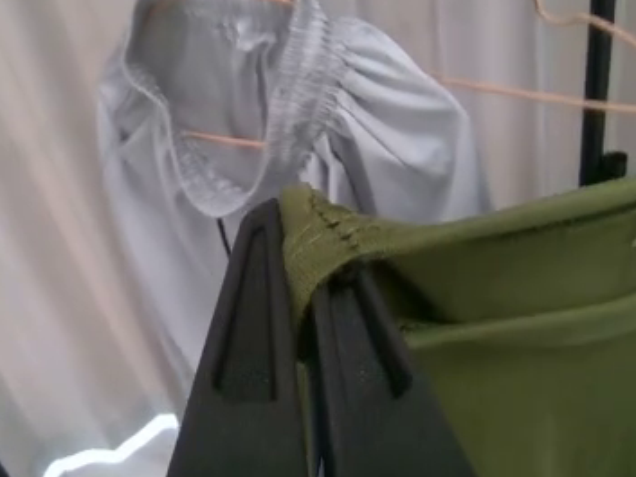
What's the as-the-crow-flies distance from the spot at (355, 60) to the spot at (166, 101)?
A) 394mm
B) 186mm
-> B)
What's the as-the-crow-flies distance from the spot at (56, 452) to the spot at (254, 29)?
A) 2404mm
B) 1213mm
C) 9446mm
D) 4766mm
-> B)
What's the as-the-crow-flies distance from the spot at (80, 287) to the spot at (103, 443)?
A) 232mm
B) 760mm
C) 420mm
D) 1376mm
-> C)
